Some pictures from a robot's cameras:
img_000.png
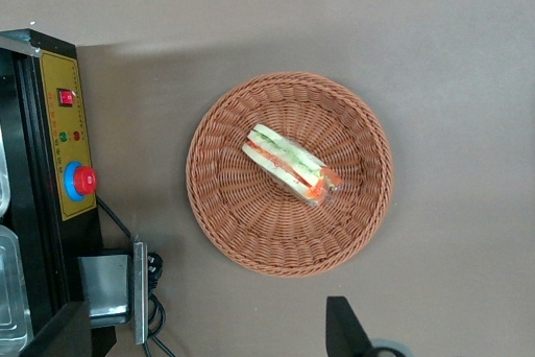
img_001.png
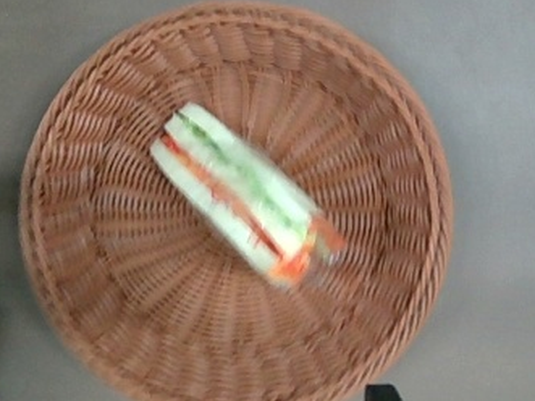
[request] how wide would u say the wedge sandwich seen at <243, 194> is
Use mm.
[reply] 52
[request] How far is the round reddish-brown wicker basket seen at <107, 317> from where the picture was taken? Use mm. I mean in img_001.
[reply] 459
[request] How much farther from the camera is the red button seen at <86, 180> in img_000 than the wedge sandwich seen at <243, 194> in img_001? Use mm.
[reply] 197
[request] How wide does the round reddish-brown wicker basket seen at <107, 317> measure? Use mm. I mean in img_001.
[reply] 292
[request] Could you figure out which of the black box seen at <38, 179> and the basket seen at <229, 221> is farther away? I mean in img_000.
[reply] basket
